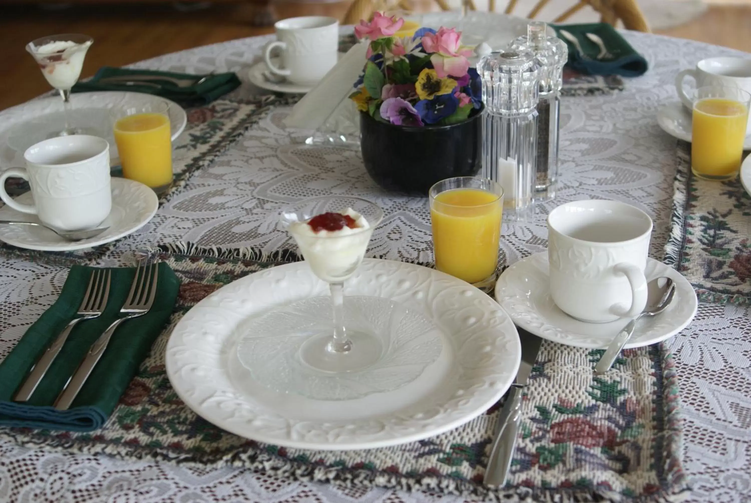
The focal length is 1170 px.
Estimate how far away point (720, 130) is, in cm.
118.0
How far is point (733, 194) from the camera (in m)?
1.164
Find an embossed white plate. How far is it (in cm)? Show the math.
Position in the image: (361, 418)
Endpoints: (169, 367), (520, 355)
Size in the image = sqrt((520 - 169)^2 + (367 - 355)^2) = 351 px
Physical size ≈ 26.0 cm
Depth = focal length * physical size / size in the image = 1170 * 26.0 / 351 = 86.7 cm
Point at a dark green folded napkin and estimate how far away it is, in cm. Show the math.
Position in the image: (164, 86)
Endpoints: (76, 84), (236, 87)
Size in the image = sqrt((236 - 76)^2 + (87 - 84)^2) = 160 px
Physical size ≈ 20.3 cm
Depth = focal length * physical size / size in the image = 1170 * 20.3 / 160 = 148.4 cm
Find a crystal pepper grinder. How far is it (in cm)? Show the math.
Position in the image: (547, 104)
Endpoints: (544, 22), (548, 200)
Size in the image = sqrt((548 - 544)^2 + (200 - 22)^2) = 178 px
Physical size ≈ 17.4 cm
Depth = focal length * physical size / size in the image = 1170 * 17.4 / 178 = 114.4 cm
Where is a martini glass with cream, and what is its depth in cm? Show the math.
Position in the image: (334, 265)
Endpoints: (330, 196), (343, 371)
Size in the image = sqrt((343 - 330)^2 + (371 - 196)^2) = 175 px
Physical size ≈ 13.3 cm
Depth = focal length * physical size / size in the image = 1170 * 13.3 / 175 = 88.9 cm
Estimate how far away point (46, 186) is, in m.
1.085
